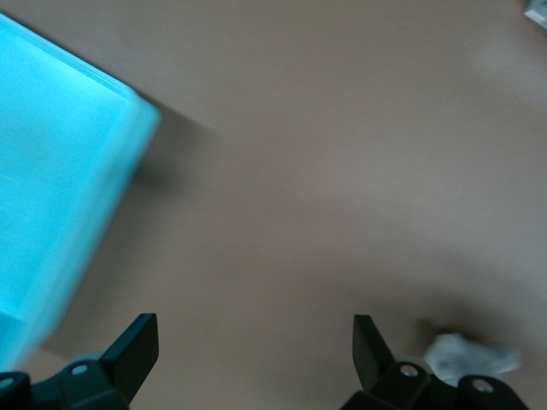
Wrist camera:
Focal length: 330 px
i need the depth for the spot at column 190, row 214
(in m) 0.382m
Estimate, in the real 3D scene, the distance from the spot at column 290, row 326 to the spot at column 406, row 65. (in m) 0.338m
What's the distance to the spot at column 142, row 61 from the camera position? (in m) 0.347m
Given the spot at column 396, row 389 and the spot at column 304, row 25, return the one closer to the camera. The spot at column 396, row 389
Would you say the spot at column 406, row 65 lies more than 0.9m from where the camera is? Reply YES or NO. NO
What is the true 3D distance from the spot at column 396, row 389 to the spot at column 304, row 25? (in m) 0.358m
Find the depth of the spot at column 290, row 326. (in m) 0.417m
